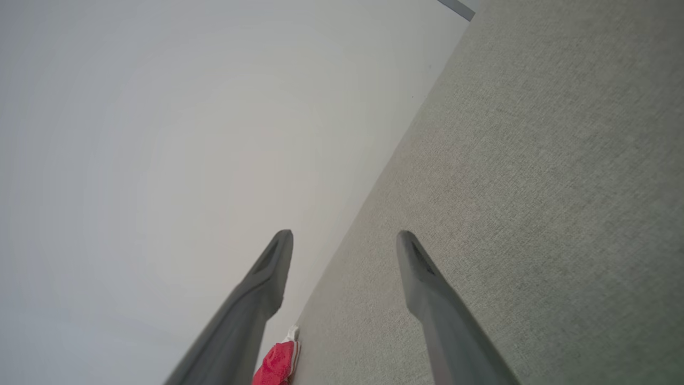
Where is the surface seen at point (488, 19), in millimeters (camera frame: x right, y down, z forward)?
(162, -191, 287)

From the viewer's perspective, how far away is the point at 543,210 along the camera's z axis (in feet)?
0.49

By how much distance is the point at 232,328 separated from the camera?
0.07 meters

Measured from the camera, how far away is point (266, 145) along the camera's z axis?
0.60m

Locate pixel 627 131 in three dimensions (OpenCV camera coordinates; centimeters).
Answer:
(13.9, -2.9, 12.3)

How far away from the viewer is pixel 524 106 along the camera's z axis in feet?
0.62

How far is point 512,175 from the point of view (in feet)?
0.58

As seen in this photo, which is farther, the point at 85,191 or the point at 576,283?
the point at 85,191

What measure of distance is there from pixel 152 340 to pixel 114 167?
0.65 meters

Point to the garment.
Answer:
(278, 366)

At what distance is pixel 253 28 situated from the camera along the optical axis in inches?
19.51

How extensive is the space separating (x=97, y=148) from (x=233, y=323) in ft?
2.45

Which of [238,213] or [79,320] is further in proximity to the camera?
[79,320]

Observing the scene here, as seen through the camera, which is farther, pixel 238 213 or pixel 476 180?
pixel 238 213

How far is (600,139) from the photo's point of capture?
0.13 meters

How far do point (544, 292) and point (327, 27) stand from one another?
21.09 inches

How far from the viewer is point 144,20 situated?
1.555ft

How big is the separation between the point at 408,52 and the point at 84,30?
62.8 centimetres
